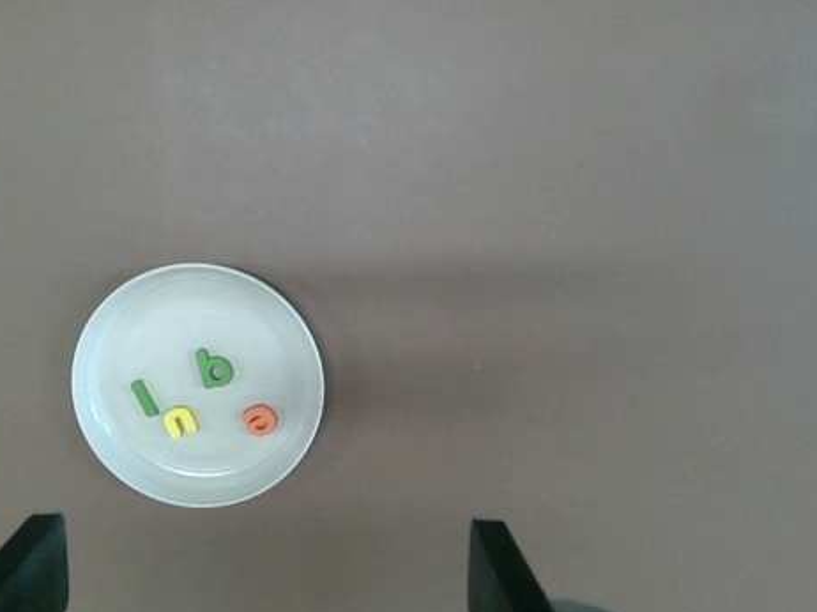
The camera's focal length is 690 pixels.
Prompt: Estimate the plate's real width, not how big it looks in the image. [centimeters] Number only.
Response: 19.6

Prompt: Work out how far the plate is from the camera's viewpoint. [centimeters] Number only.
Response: 54.9

